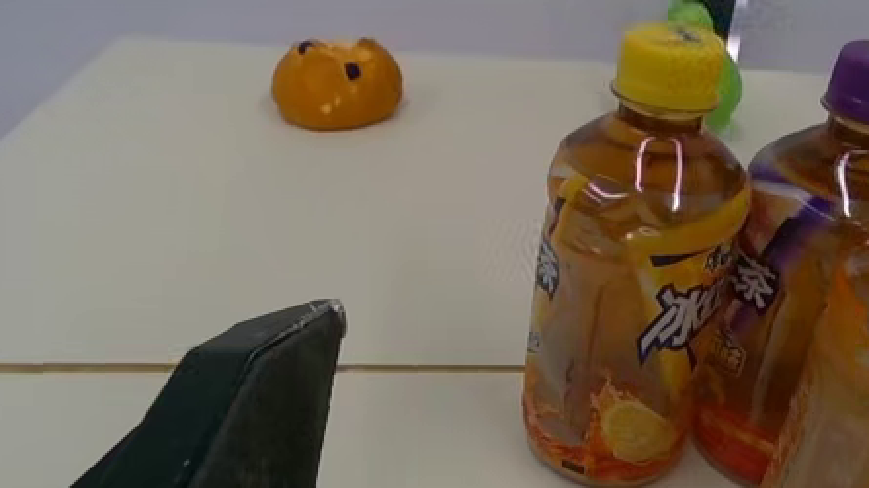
> Which side of the frame should the arm head for if it wants to touch the yellow cap at x=670, y=63: left or right?
right
> If someone wrongly assumed the orange bun-shaped toy and the yellow cap at x=670, y=63 were equally far from the camera, would they underestimate or overestimate how big the yellow cap at x=670, y=63 is compared with the orange bun-shaped toy?
overestimate
> Sweeping the yellow-capped bottle at x=649, y=196 farther from the orange bun-shaped toy: fingers go on which side of the yellow-capped bottle at x=649, y=196, left or right, in the camera view?
left
> Would someone be mistaken to describe the orange bun-shaped toy as smaller than the yellow cap at x=670, y=63?
yes
> Is it false that the orange bun-shaped toy is bigger than the yellow cap at x=670, y=63 in real life?
no
> Suppose the frame were flipped horizontally; would the orange bun-shaped toy then be leftward of the yellow cap at x=670, y=63?
no
